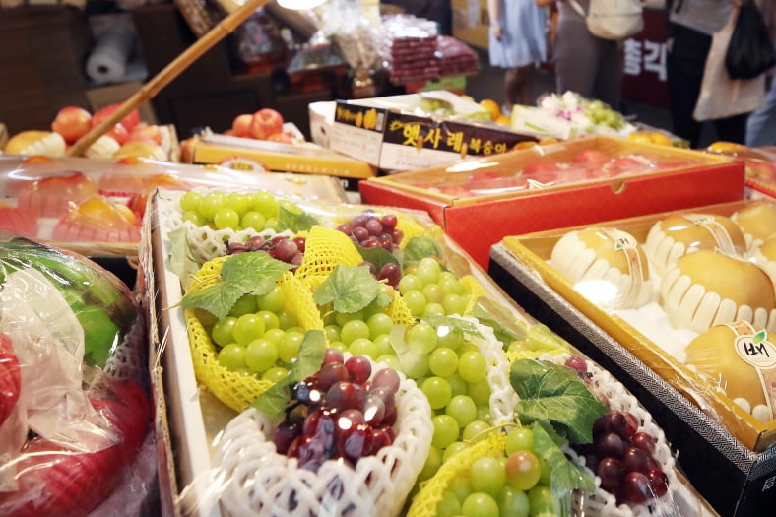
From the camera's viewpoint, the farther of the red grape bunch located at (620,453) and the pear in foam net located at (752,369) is the pear in foam net.
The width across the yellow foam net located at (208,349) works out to 11.0 centimeters.
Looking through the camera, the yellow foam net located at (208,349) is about 53.3 centimeters away.
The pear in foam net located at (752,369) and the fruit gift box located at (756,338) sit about 4.4 centimeters from each other.
